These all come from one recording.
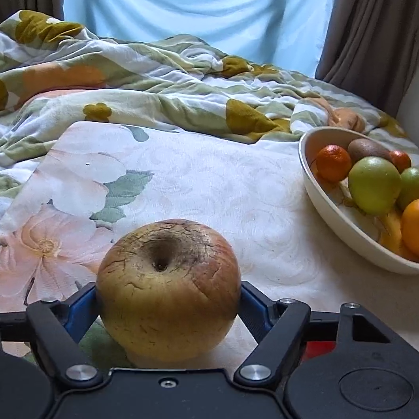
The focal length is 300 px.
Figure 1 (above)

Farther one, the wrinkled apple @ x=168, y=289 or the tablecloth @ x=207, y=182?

The tablecloth.

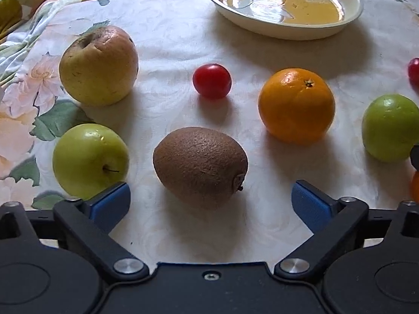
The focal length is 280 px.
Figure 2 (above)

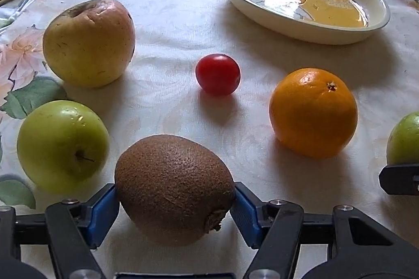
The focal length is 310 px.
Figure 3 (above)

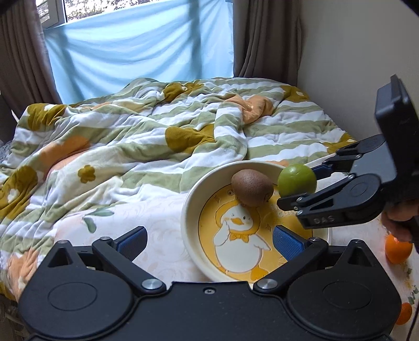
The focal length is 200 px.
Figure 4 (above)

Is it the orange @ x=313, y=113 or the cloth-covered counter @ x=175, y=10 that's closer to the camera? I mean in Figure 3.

The orange.

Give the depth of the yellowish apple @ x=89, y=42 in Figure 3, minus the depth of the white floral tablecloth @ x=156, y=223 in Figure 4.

-78 millimetres.

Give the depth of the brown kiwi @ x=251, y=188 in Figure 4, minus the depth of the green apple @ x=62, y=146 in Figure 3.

103 millimetres.

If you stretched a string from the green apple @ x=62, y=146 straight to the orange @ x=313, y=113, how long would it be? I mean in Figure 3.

135 millimetres.

